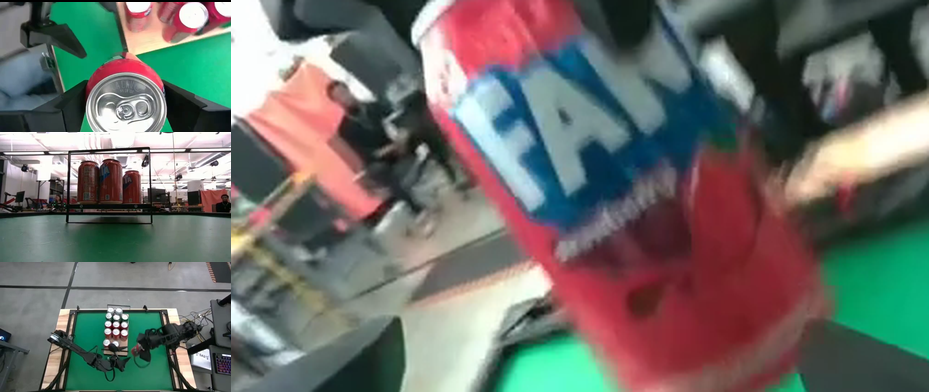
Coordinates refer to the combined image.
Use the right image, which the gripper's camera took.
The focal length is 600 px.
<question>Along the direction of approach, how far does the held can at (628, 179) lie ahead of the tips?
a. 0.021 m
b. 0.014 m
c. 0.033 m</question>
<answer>c. 0.033 m</answer>
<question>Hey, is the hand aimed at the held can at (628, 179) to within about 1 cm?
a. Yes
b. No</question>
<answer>b. No</answer>
